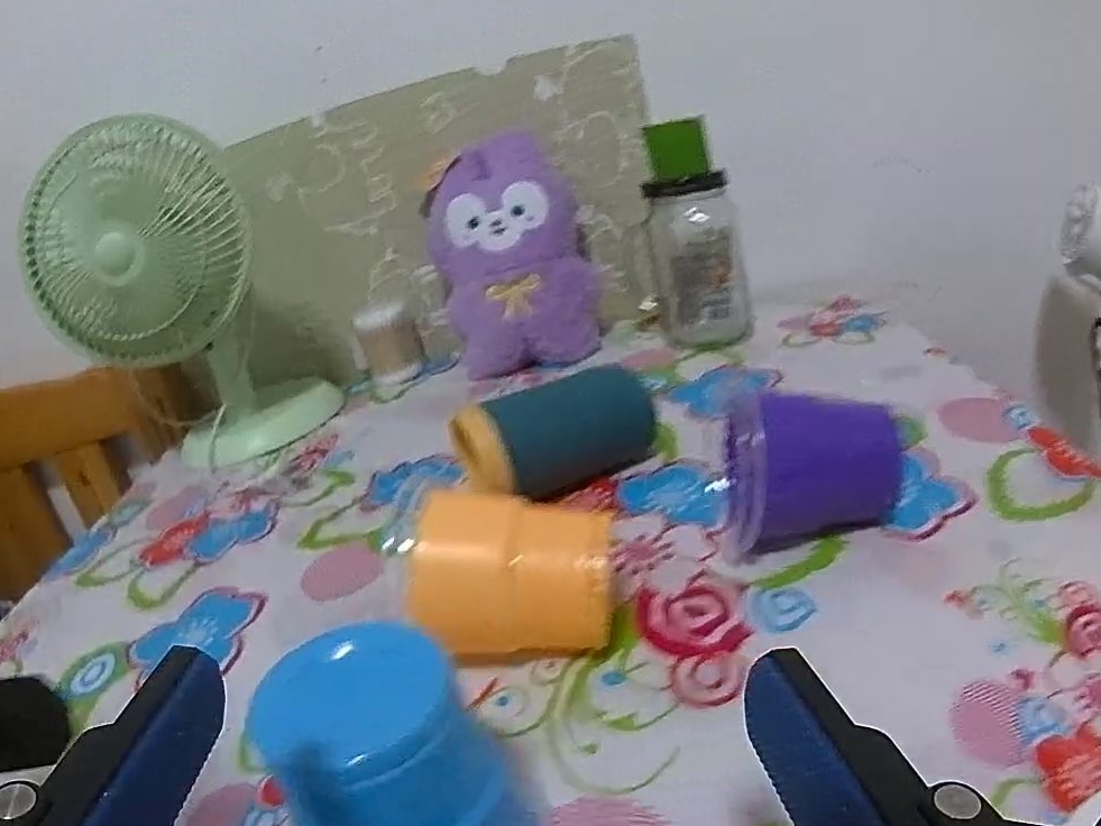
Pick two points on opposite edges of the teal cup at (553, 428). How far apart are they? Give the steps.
Real span: about 6.0 cm
Edge pixels: (540, 385), (573, 489)
Span in the image = sqrt((573 - 540)^2 + (489 - 385)^2) = 109 px
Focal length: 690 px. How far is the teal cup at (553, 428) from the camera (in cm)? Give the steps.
Distance = focal length * real span / span in the image = 690 * 6.0 / 109 = 38.0 cm
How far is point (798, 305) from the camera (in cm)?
59.2
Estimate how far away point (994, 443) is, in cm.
30.0
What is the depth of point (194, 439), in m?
0.636
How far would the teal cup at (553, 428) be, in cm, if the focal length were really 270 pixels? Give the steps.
Distance = focal length * real span / span in the image = 270 * 6.0 / 109 = 14.9 cm
